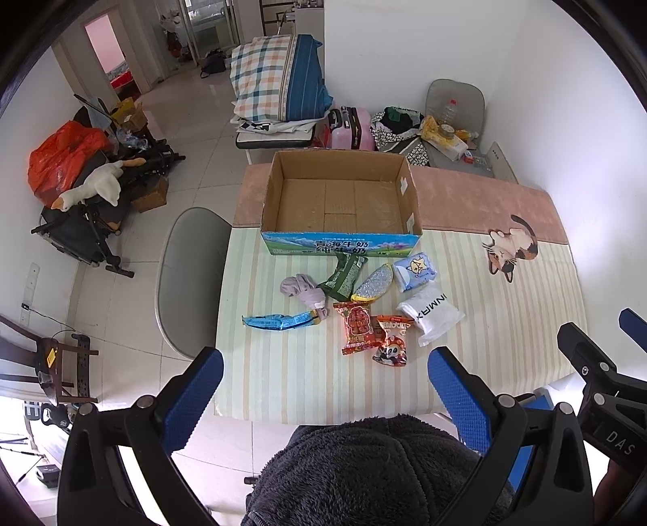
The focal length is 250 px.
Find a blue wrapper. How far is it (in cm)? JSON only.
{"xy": [277, 322], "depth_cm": 50.8}
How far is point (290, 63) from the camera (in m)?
0.907
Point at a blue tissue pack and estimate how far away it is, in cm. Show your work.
Location: (417, 271)
Endpoints: (408, 256), (420, 286)
Span in the image = sqrt((420 - 408)**2 + (286 - 256)**2) = 32 px
Actual span ~ 7.3 cm
Distance = focal length * actual span / span in the image = 250 * 7.3 / 32 = 57.0 cm
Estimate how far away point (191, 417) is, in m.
0.076
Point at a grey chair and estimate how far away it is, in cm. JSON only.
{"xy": [194, 275], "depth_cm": 50.4}
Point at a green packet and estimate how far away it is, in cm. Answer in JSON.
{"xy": [344, 276], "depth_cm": 51.7}
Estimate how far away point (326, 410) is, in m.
0.456
